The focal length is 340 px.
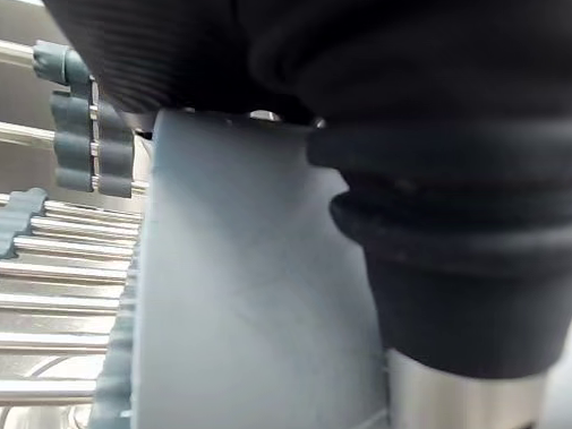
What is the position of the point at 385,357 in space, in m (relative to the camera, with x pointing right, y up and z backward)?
(0.022, -0.031, -0.073)

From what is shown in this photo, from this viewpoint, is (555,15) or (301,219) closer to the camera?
(555,15)

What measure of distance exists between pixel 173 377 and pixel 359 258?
4.5 centimetres

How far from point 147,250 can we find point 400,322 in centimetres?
5.0

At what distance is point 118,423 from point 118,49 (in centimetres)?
9.1

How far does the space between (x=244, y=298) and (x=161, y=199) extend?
26 millimetres

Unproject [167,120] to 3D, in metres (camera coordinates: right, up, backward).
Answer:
(-0.026, 0.021, -0.078)

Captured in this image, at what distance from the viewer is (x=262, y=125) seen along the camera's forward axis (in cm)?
8.3

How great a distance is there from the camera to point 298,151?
0.081 m

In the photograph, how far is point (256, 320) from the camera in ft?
0.230

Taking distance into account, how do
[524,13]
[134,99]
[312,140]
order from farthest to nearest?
[134,99] > [312,140] > [524,13]

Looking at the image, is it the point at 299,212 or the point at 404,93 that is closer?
the point at 404,93

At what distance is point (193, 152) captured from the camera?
2.99 inches

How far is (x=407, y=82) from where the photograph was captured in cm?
4.6

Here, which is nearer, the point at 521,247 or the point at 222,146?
the point at 521,247

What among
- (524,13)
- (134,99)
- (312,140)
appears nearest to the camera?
(524,13)

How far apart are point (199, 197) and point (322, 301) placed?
34mm

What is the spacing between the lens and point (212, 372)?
6.7 centimetres

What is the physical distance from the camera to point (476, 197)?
0.156ft

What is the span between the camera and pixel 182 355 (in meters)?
0.066

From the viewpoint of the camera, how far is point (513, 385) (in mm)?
54

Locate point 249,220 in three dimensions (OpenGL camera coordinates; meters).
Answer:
(-0.008, -0.001, -0.074)
